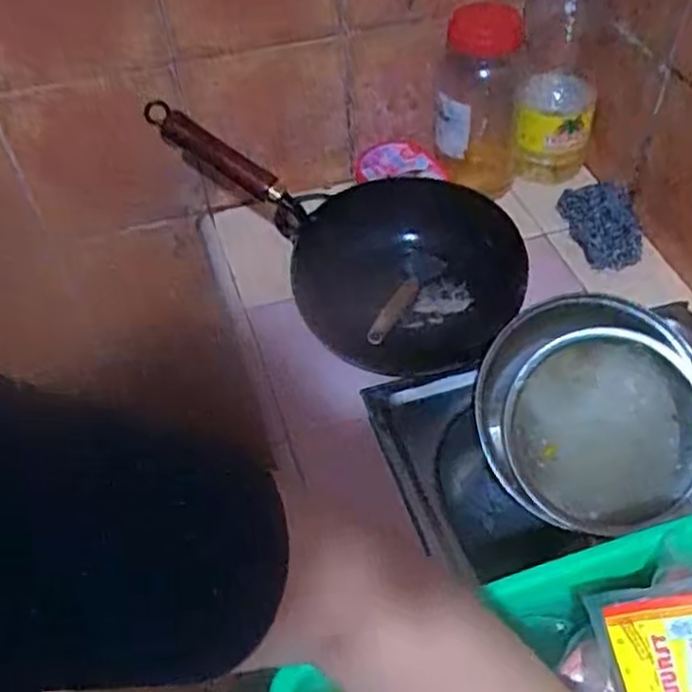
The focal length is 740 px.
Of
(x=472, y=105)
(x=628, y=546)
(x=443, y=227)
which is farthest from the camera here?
(x=472, y=105)

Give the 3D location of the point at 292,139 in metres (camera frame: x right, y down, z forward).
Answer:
(-0.073, -0.286, 1.090)

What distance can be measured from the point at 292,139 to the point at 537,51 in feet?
1.144

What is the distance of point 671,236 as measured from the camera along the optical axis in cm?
95.4

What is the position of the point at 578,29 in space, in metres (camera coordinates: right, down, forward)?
(0.299, -0.398, 0.972)

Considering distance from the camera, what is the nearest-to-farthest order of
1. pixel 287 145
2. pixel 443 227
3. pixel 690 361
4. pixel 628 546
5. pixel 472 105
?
pixel 628 546 < pixel 690 361 < pixel 443 227 < pixel 472 105 < pixel 287 145

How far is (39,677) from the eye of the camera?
0.266 metres

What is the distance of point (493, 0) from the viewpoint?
97.3cm

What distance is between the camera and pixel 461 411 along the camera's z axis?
81.2 cm

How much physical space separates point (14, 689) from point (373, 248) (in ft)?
2.351

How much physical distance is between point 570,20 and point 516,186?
21.1 centimetres

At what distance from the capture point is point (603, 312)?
2.540ft

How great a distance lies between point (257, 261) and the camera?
1142 millimetres

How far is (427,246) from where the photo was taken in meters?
0.902

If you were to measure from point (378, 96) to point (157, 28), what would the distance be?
28.6 cm

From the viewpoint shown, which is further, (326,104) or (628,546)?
(326,104)

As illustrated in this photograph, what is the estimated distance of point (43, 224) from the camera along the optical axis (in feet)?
3.732

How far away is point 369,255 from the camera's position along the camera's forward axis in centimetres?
91.9

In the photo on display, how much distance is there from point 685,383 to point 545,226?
0.313 m

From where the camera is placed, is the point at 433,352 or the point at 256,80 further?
the point at 256,80

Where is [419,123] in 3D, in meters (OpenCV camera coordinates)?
(0.105, -0.305, 1.064)

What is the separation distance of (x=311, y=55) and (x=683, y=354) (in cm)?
58.5

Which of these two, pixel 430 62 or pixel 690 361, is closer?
pixel 690 361
